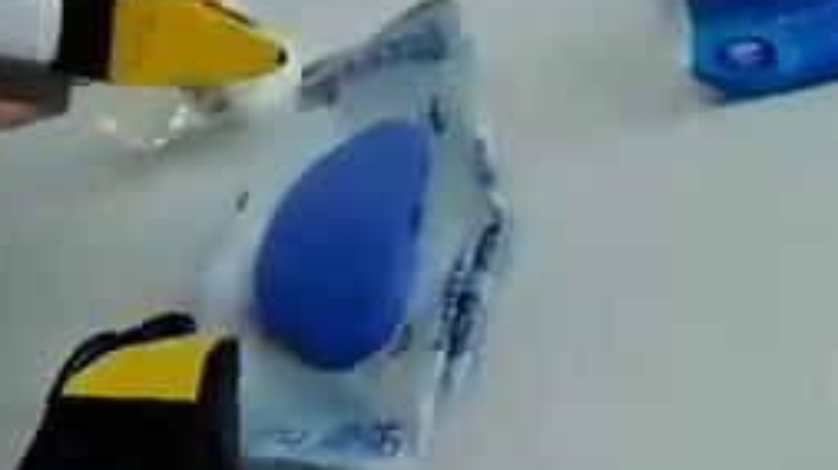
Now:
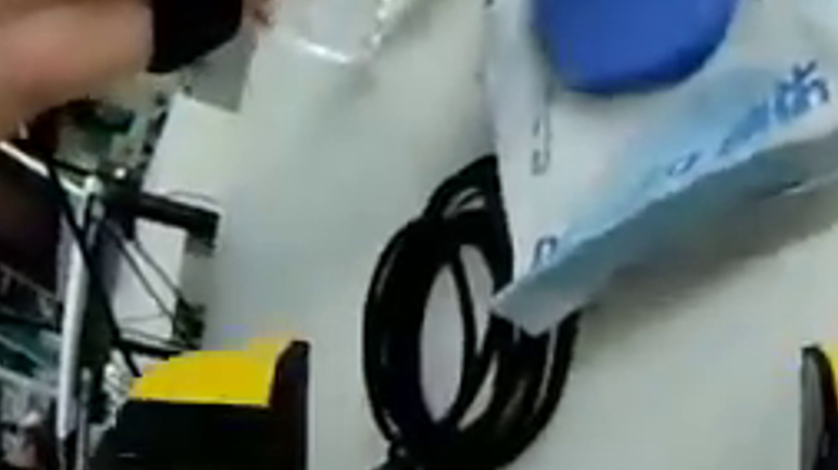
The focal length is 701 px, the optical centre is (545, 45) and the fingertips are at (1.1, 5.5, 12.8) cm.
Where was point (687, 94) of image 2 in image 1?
[324, 381]
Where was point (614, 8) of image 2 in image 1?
[309, 280]
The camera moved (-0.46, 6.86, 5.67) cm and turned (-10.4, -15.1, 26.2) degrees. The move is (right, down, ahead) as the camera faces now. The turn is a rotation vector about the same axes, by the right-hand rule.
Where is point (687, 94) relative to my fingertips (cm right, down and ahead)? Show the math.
In image 1: (324, 381)
Lens distortion: too large to triangulate
Estimated depth ≈ 16.9 cm
Right of the camera = (x − centre x) × depth ÷ focal length = (687 − 545) × 16.9 ÷ 701 = 3.4 cm
Down from the camera = (y − centre y) × depth ÷ focal length = (94 − 45) × 16.9 ÷ 701 = 1.2 cm
Offset = (right, down, depth) − fingertips = (3.4, 1.2, 16.9) − (1.1, 5.5, 12.8) = (2.3, -4.3, 4.1) cm
Would the fingertips close on that exact spot? no
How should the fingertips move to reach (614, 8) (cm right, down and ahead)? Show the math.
In image 1: (309, 280)
Lens distortion: too large to triangulate
Estimated depth ≈ 19.8 cm
Right of the camera = (x − centre x) × depth ÷ focal length = (614 − 545) × 19.8 ÷ 701 = 1.9 cm
Down from the camera = (y − centre y) × depth ÷ focal length = (8 − 45) × 19.8 ÷ 701 = -1.0 cm
Offset = (right, down, depth) − fingertips = (1.9, -1.0, 19.8) − (1.1, 5.5, 12.8) = (0.8, -6.5, 7.0) cm
Would the fingertips close on that exact spot? no
